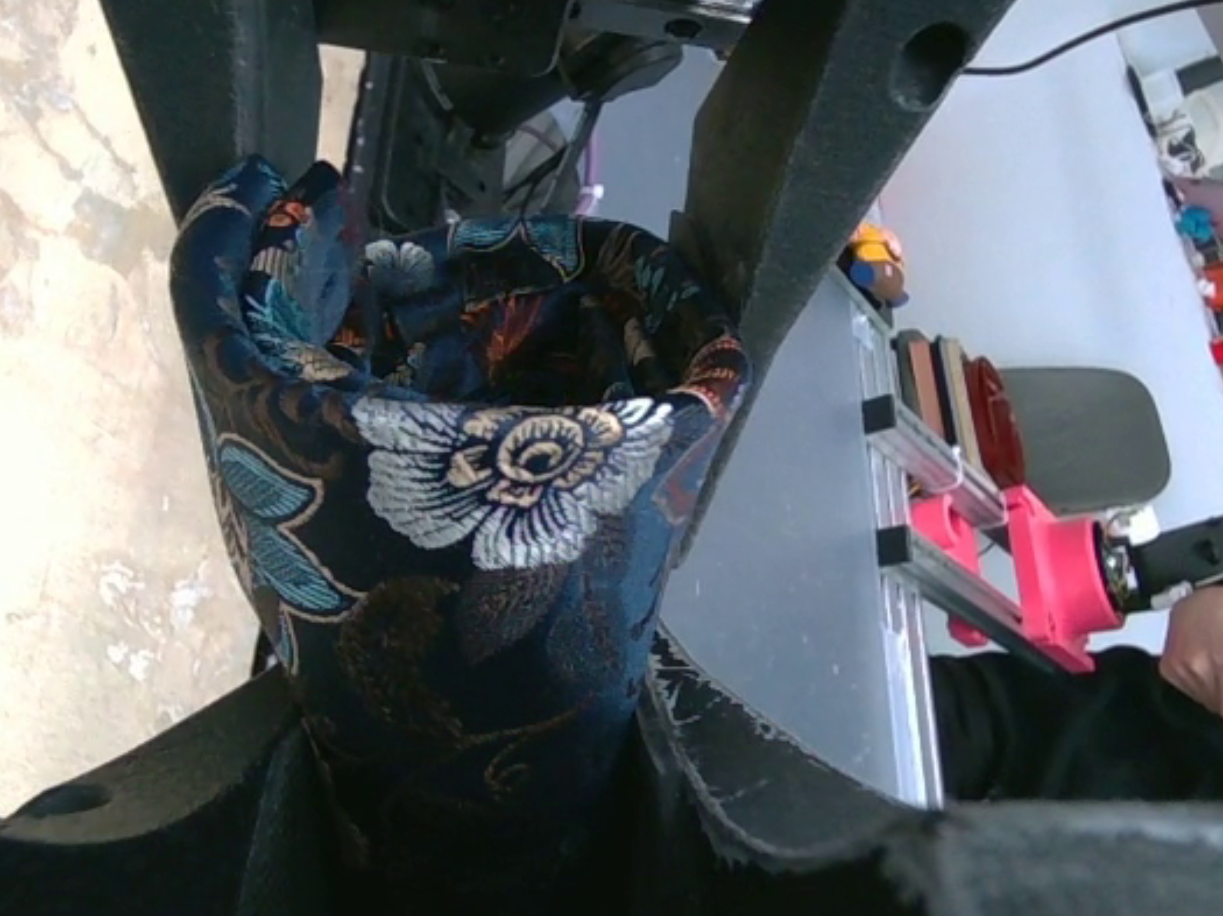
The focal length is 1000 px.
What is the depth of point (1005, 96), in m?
2.945
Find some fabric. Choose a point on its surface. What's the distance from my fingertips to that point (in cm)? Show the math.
Where the fingertips would meet: pixel (502, 608), depth ≈ 14.8 cm
Fabric: pixel (406, 464), depth ≈ 7.5 cm
Forward = object depth - fingertip depth = 7.5 - 14.8 = -7.3 cm
Right of the fingertips ≈ -0.3 cm
Down from the fingertips ≈ -2.3 cm
Total distance = sqrt(forward^2 + right^2 + down^2) = sqrt((-7.3)^2 + (-0.3)^2 + (-2.3)^2) = 7.7 cm
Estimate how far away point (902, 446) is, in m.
0.855
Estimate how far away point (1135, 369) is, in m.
2.606
